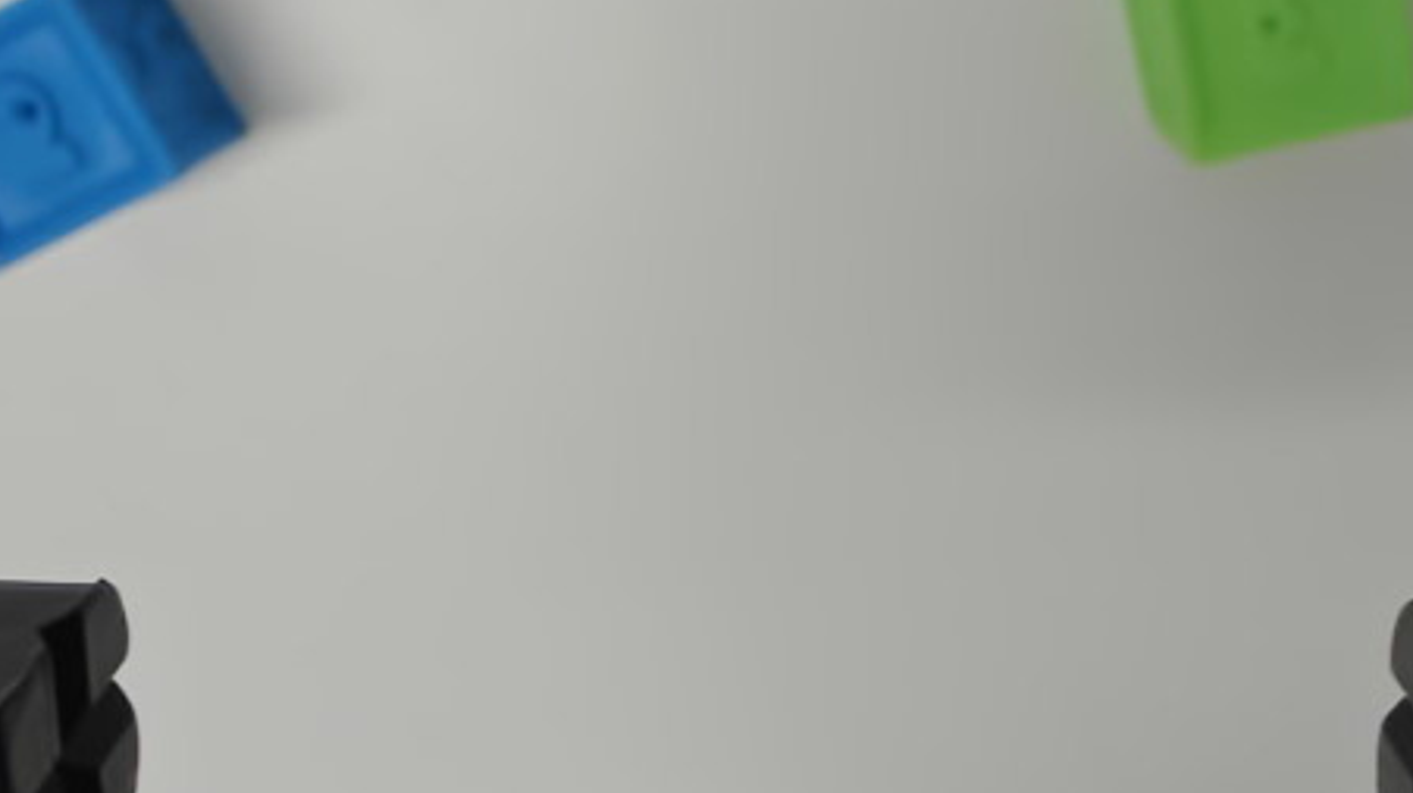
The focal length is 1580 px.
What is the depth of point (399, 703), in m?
0.475
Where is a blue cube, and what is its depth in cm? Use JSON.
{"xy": [57, 111], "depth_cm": 38.3}
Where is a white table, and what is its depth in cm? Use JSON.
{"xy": [706, 399], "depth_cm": 44.9}
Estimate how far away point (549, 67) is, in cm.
42.7
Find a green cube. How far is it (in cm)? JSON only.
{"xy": [1270, 17], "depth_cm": 37.0}
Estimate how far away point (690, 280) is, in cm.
44.1
